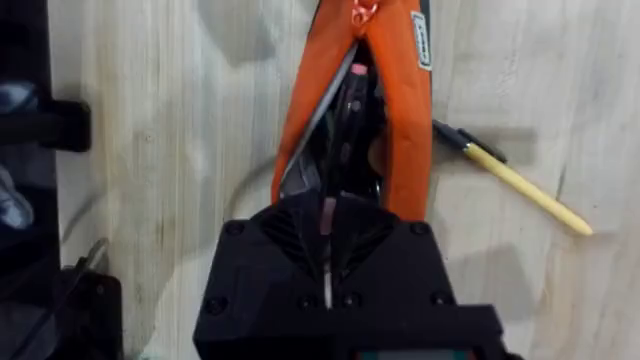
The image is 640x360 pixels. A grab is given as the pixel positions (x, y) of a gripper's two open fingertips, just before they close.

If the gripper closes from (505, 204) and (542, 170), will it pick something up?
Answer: Yes

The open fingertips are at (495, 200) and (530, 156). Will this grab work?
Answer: Yes

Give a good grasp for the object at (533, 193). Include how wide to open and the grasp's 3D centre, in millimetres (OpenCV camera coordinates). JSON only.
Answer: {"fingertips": [[494, 193], [523, 159]], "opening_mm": 33, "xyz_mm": [143, 2, 283]}

